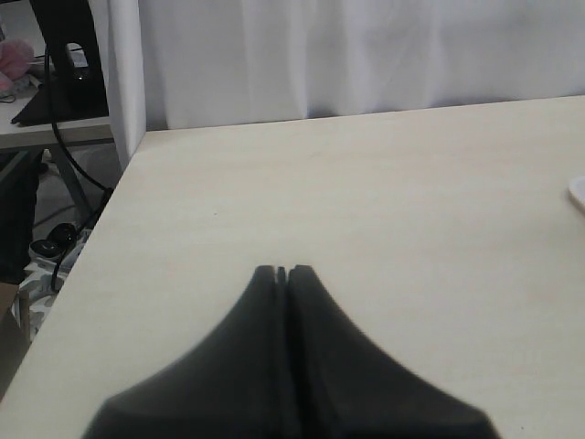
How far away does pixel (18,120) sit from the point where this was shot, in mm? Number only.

687

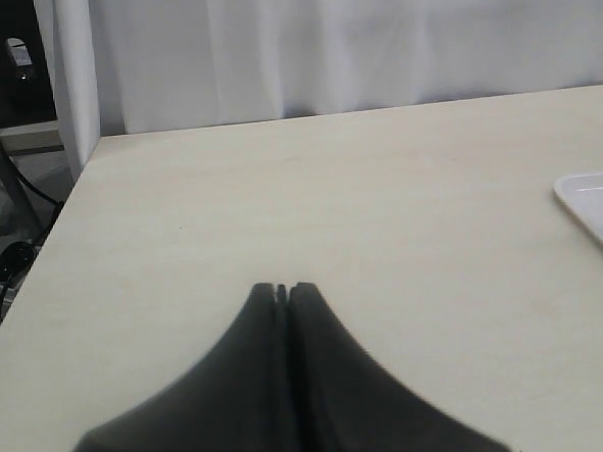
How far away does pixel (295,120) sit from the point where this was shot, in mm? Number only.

639

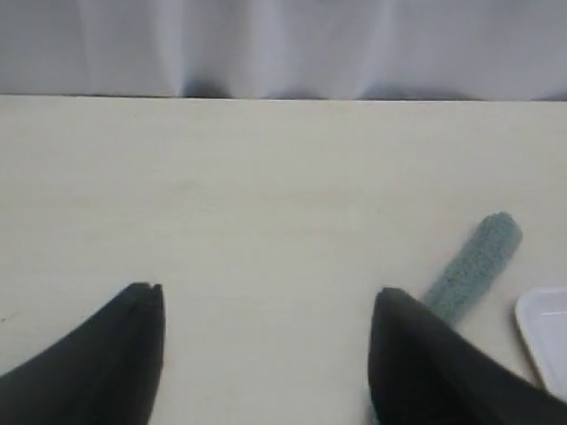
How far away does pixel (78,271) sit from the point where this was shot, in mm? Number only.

391

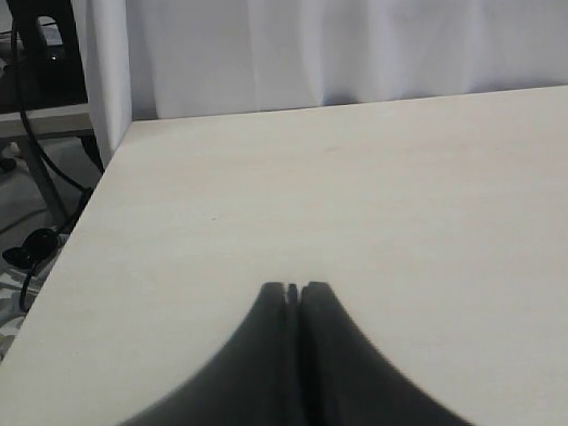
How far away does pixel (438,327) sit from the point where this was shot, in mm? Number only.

345

